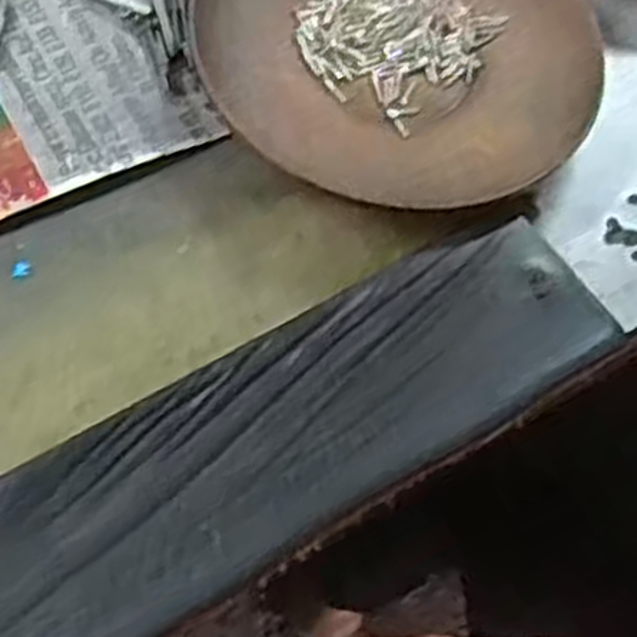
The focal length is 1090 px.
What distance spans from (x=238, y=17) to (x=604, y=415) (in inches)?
12.64

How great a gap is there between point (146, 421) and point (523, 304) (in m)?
0.101

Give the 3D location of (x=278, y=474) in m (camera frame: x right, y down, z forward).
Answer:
(-0.010, 0.037, 0.261)

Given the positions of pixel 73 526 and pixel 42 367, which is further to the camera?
pixel 42 367

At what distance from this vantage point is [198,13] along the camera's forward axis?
0.304 m

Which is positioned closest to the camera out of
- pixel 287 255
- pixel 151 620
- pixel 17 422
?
pixel 151 620

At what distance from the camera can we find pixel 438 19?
0.325 m

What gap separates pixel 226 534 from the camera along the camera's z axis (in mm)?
253

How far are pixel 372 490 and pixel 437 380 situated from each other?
0.033 meters

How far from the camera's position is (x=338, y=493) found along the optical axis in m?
0.263

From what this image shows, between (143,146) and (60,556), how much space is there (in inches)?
4.63

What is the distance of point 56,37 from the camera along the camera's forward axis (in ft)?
1.044

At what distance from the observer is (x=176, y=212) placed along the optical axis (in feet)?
0.985

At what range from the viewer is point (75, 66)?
12.35 inches

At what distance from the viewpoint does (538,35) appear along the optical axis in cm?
32.5

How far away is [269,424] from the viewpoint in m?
0.265

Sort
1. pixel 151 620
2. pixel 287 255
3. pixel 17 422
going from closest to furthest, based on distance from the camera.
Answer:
pixel 151 620 < pixel 17 422 < pixel 287 255

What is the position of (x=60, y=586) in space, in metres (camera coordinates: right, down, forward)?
(-0.058, 0.060, 0.243)

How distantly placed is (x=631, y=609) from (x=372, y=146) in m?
0.372

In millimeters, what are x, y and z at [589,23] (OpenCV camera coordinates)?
(78, -85, 322)

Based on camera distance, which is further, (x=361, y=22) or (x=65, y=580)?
(x=361, y=22)

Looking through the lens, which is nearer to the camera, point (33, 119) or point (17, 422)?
point (17, 422)

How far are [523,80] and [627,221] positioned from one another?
50mm
